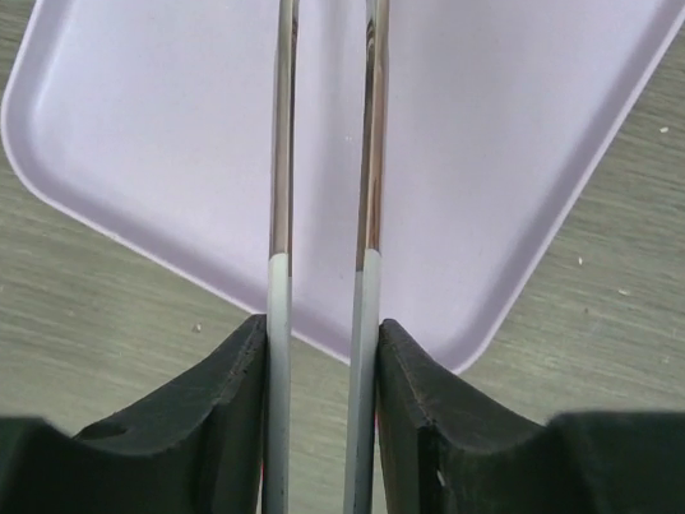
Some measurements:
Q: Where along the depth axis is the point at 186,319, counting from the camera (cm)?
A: 24.4 cm
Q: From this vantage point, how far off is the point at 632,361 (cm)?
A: 22.6 cm
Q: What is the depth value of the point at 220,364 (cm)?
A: 10.6 cm
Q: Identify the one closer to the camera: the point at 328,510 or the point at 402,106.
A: the point at 402,106
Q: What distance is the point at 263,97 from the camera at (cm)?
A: 22.2 cm
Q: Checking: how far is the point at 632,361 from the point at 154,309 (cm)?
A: 20.4 cm
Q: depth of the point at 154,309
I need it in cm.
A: 24.5 cm
